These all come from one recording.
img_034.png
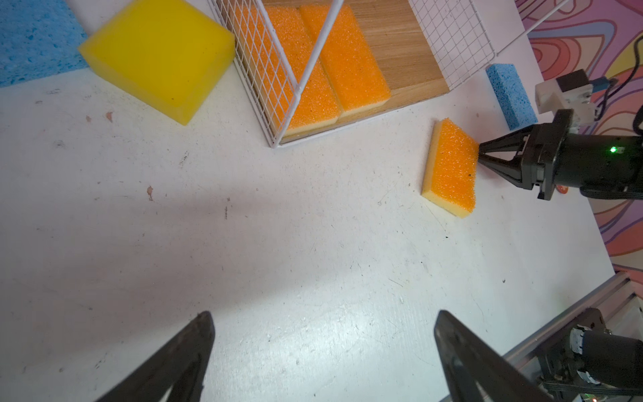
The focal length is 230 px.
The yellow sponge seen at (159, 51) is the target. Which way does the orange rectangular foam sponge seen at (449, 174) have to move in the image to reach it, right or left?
left
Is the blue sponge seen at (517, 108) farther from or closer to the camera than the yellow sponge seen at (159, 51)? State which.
farther
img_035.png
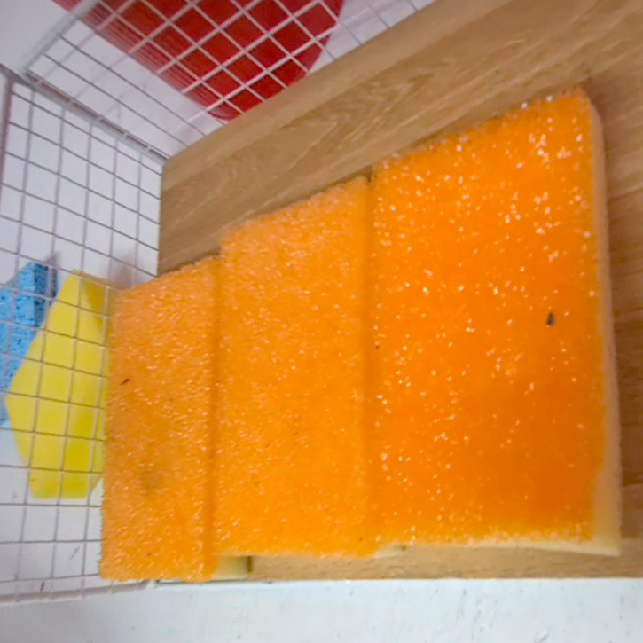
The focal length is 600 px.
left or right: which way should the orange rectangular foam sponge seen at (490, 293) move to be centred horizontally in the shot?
left
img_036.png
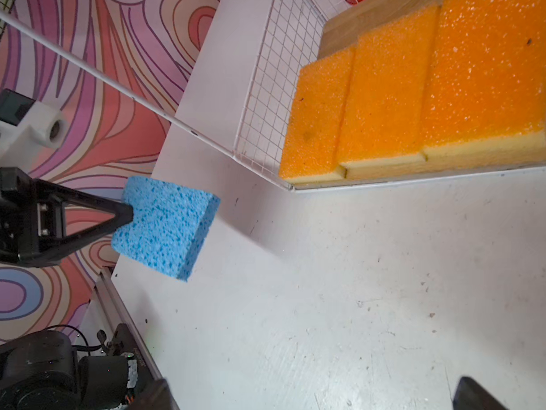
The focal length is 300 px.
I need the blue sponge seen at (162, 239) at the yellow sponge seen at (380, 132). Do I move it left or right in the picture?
right
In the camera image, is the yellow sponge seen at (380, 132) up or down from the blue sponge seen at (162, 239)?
up
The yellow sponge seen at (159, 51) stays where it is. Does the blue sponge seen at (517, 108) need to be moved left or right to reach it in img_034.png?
left
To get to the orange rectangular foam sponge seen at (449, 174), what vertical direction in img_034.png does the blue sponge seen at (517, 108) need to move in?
down
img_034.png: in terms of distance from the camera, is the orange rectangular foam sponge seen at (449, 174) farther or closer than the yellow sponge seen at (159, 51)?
farther
